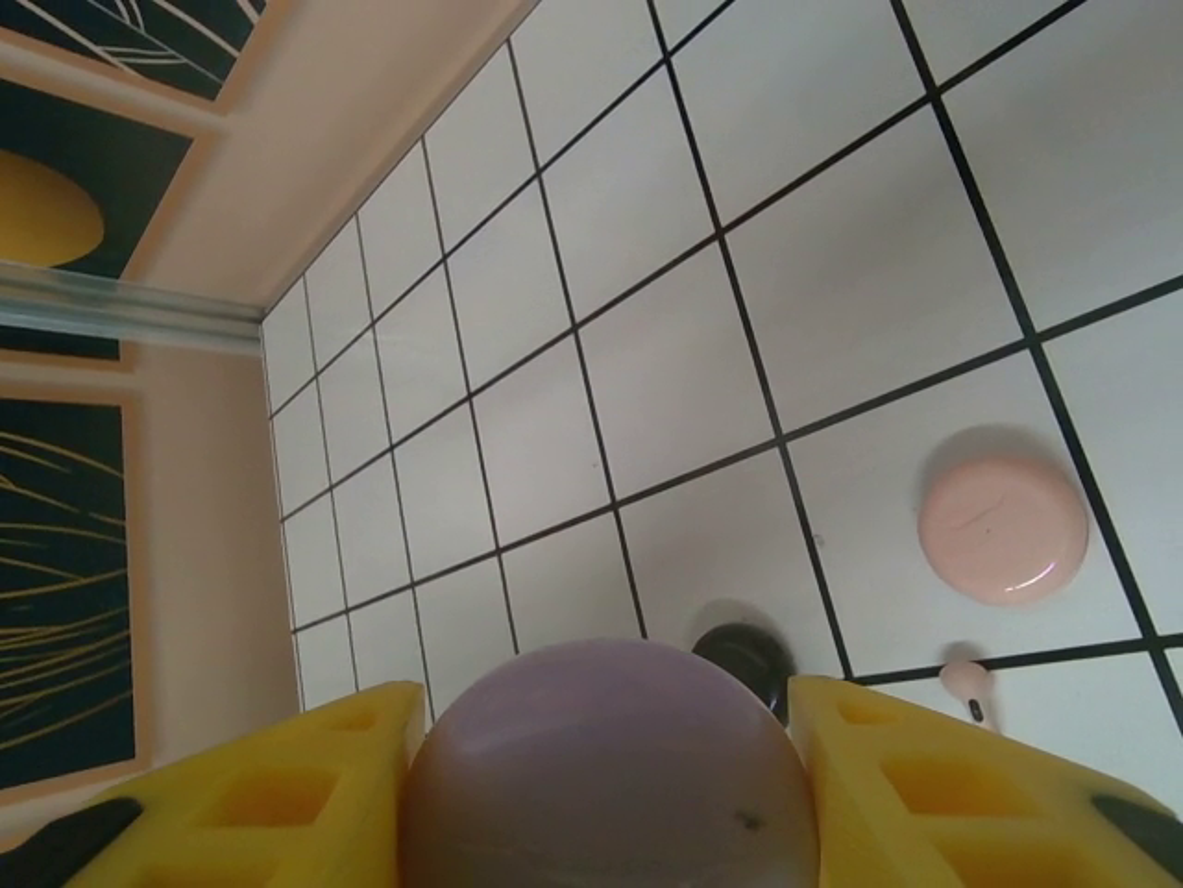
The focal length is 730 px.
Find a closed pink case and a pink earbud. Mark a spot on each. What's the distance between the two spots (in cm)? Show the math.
Closed pink case: at (1004, 517), depth: about 22.9 cm
Pink earbud: at (965, 678), depth: about 24.6 cm
Offset across the image: about 5.6 cm
Depth offset = 24.6 - 22.9 = 1.7 cm
Straight-line distance = sqrt(offset across the image^2 + depth offset^2) = sqrt(5.6^2 + 1.7^2) = 5.9 cm
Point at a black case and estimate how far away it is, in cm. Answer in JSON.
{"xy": [743, 657], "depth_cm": 29.7}
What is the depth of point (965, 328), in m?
0.257
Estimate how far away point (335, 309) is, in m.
0.602
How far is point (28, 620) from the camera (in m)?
0.573
